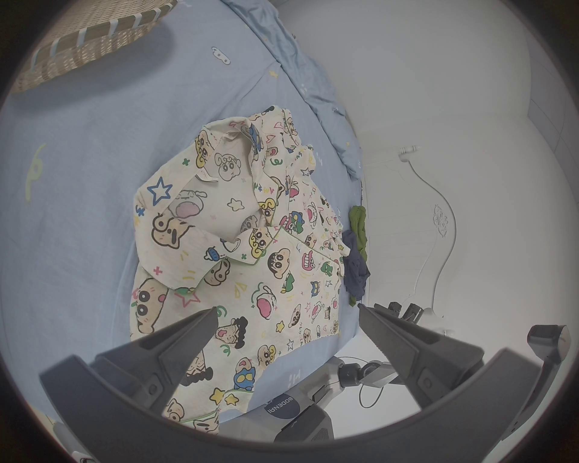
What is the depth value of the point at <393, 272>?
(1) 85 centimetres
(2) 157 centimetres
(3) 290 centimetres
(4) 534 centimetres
(1) 85 centimetres
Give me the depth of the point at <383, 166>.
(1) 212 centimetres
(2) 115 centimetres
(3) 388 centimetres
(2) 115 centimetres
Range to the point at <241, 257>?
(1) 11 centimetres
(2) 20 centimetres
(2) 20 centimetres
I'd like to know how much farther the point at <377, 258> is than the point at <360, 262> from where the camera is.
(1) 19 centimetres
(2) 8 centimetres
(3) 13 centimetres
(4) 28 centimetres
(4) 28 centimetres
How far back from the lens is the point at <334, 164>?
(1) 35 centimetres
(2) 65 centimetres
(2) 65 centimetres
